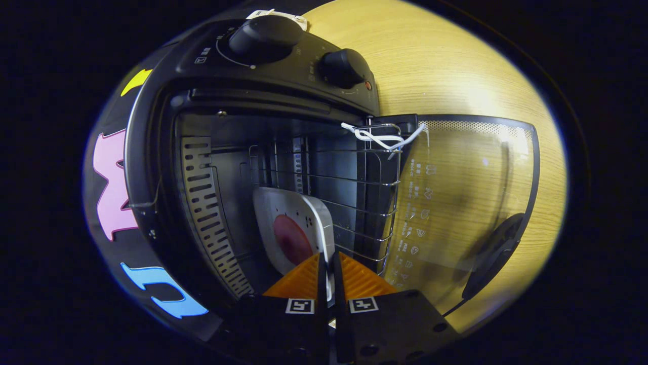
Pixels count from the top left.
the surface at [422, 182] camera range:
14.2 centimeters
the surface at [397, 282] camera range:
16.3 centimeters
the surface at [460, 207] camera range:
11.9 centimeters
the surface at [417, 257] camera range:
14.9 centimeters
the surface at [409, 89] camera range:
13.0 centimeters
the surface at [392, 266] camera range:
16.8 centimeters
